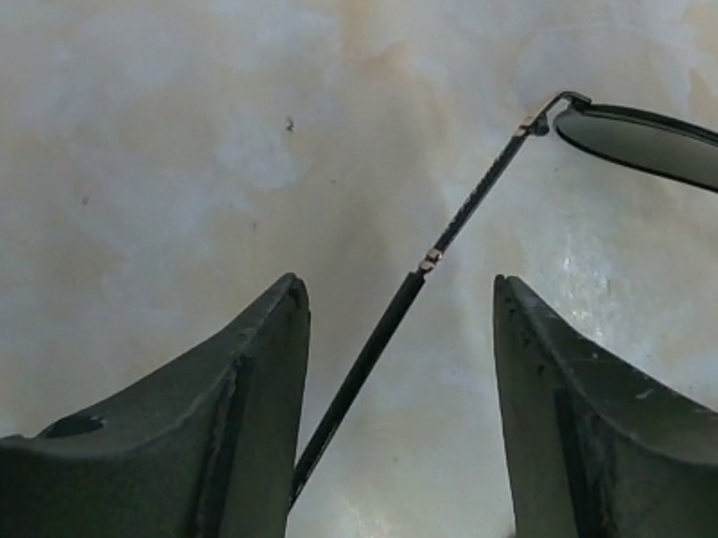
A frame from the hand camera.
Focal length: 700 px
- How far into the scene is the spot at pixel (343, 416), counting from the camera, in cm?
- 18.3 centimeters.
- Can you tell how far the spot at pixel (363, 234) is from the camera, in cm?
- 18.2 centimeters.
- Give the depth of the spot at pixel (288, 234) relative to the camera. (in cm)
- 18.0 centimeters.
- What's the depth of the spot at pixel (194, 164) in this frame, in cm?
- 17.7 centimeters.
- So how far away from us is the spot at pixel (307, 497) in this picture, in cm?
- 18.3 centimeters.
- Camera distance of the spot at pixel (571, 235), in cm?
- 18.9 centimeters.
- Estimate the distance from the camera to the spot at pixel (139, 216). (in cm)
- 17.6 centimeters.
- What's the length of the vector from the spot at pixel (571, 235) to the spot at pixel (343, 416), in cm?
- 7.8 centimeters.
